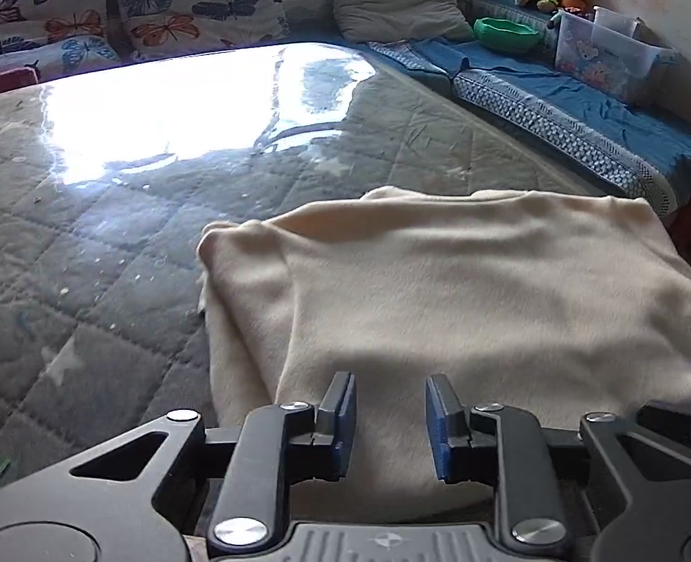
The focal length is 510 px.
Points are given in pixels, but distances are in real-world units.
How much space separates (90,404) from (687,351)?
0.884 ft

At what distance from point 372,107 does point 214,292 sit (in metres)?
0.281

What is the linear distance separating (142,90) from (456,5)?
1.987 meters

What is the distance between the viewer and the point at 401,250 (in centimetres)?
23.9

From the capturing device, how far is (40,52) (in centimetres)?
122.5

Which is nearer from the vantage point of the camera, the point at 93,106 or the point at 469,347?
the point at 469,347

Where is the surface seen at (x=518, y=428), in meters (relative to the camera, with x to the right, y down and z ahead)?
(0.032, 0.028, 0.089)

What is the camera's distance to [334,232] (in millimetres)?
243

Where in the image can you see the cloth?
[458,286]

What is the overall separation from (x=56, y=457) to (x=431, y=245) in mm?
189

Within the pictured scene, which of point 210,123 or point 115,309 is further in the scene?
point 210,123

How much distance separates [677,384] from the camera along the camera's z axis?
19.2 centimetres

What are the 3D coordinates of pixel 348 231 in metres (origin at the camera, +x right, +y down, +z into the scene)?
(0.002, -0.024, 0.245)

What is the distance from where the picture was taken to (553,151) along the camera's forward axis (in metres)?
1.373

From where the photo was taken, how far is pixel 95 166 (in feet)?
1.044

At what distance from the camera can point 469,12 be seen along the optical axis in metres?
2.106

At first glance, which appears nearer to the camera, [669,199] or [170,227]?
[170,227]

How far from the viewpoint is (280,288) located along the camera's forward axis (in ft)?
0.684
